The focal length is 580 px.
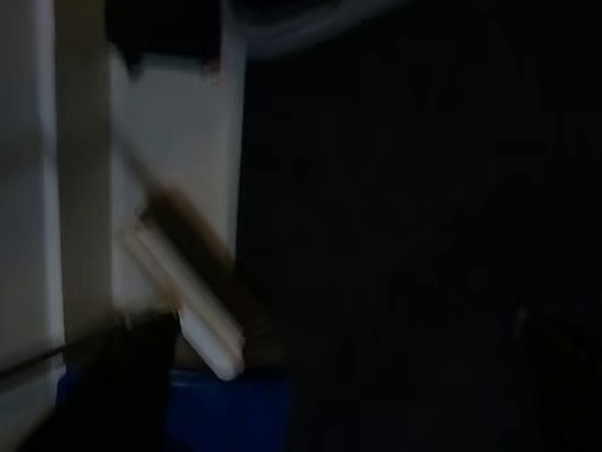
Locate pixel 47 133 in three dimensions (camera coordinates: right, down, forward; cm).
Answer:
(-24.9, -9.0, 58.1)

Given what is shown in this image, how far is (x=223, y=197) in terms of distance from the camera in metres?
0.688

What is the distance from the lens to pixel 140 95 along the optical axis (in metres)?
0.672

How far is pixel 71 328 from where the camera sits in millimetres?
670

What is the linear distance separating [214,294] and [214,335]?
0.051 meters

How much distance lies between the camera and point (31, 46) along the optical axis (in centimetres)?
54.6

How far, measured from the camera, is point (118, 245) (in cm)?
72.1

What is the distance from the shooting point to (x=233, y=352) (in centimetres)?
70.9

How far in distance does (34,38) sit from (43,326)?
29.4 cm

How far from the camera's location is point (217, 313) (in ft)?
2.320

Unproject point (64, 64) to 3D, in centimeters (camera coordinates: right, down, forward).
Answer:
(-23.1, -15.7, 58.2)

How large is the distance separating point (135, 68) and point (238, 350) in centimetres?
34.8

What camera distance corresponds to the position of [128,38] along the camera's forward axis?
0.613 m

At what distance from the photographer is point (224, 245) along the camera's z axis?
72.6 centimetres

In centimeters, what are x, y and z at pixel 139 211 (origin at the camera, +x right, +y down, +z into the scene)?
(-19.6, -1.7, 71.0)
